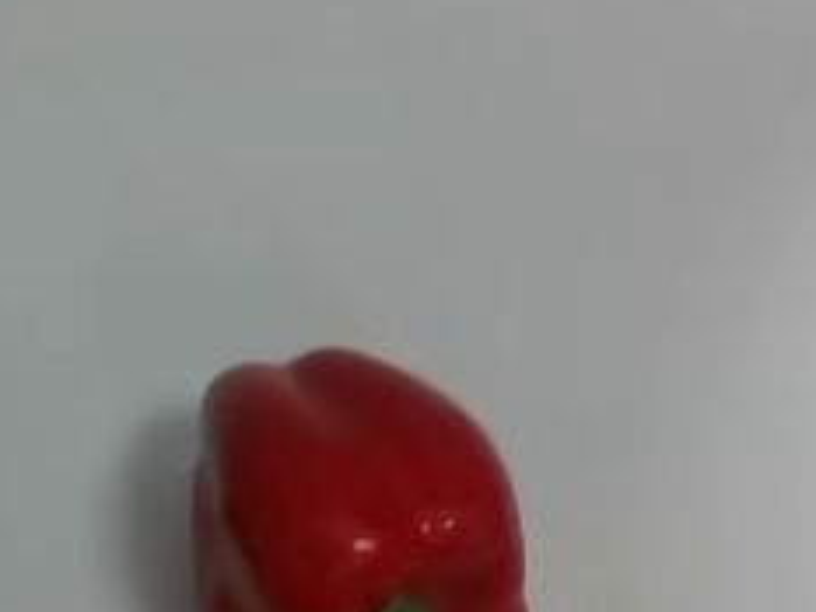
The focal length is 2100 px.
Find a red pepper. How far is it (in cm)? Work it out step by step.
Pixel: (362, 564)
Endpoints: (198, 561), (515, 522)
Apparent size = √((515 - 198)² + (561 - 522)²) = 319 px
True size ≈ 7.0 cm
Distance = focal length × true size / apparent size = 2100 × 7.0 / 319 = 46.1 cm
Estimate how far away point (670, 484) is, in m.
0.516
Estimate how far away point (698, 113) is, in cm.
57.9
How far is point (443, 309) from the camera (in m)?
0.544
